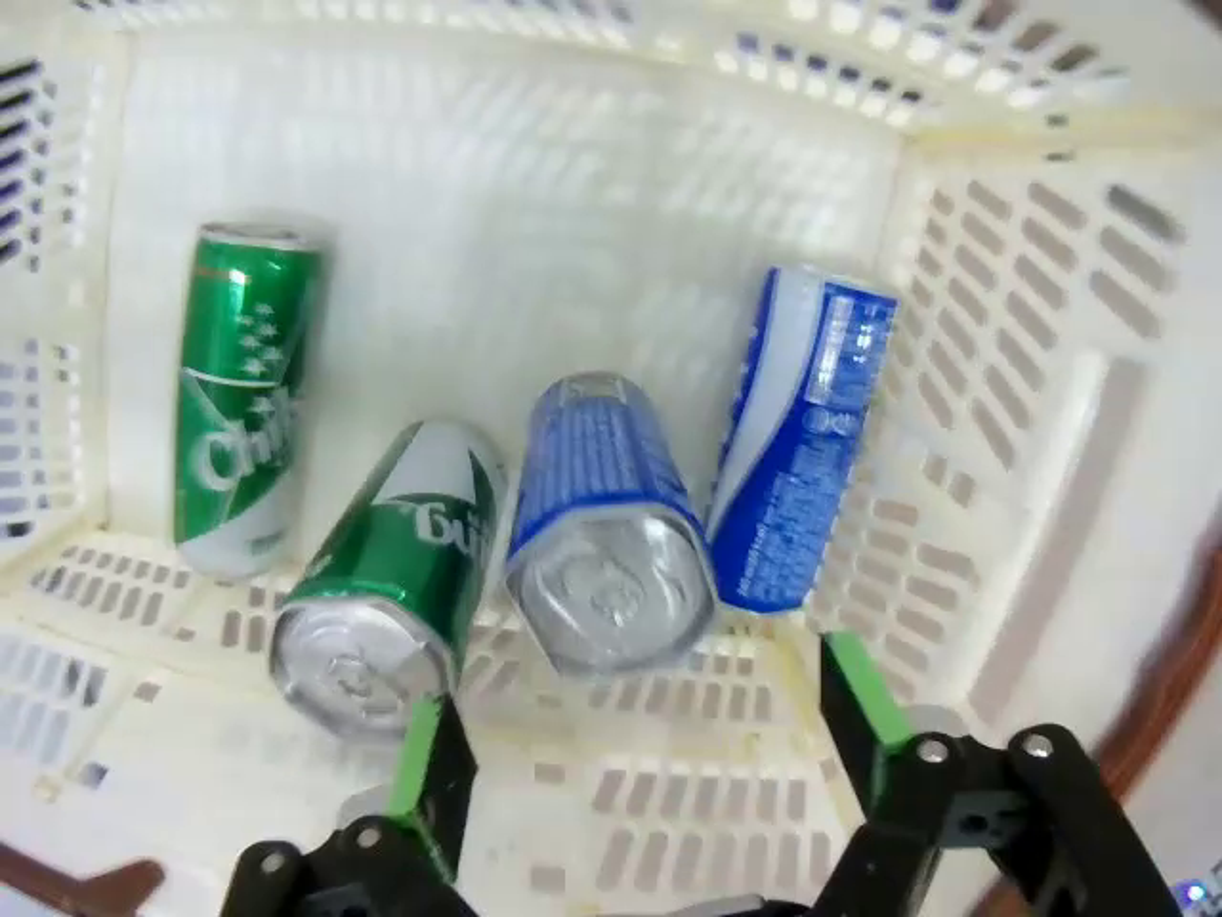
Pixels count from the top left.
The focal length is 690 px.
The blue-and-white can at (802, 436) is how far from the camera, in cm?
24.2
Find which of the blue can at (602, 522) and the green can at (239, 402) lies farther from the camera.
green can
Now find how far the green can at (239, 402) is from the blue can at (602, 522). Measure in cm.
15.4
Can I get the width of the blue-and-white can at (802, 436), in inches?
1.9
